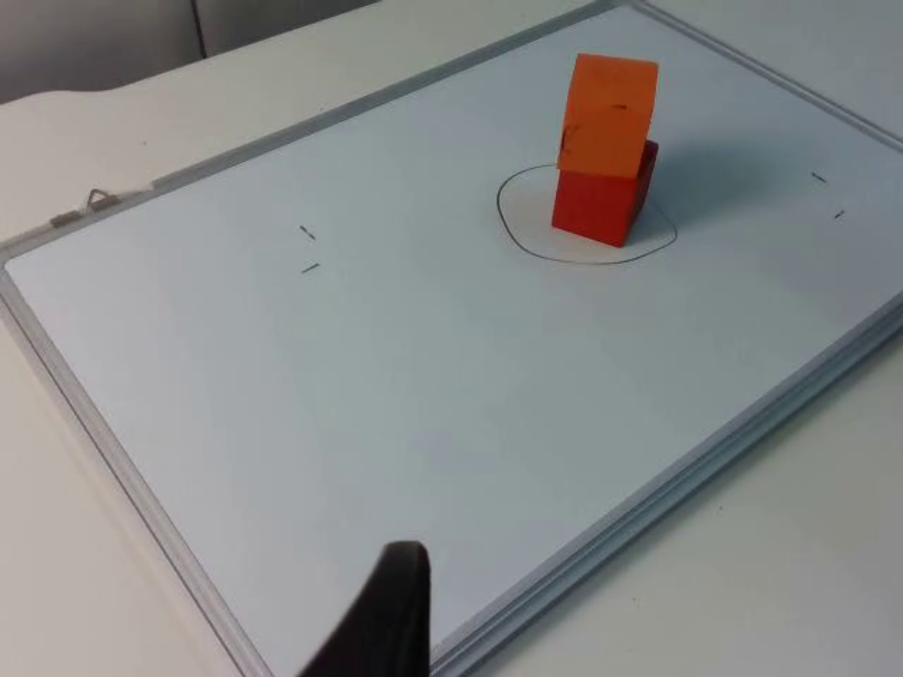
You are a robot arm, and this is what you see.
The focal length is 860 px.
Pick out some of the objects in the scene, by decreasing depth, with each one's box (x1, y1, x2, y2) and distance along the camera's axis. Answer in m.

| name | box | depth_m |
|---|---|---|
| red block | [552, 141, 657, 247] | 0.550 |
| whiteboard | [4, 8, 903, 677] | 0.504 |
| orange block | [557, 54, 657, 178] | 0.501 |

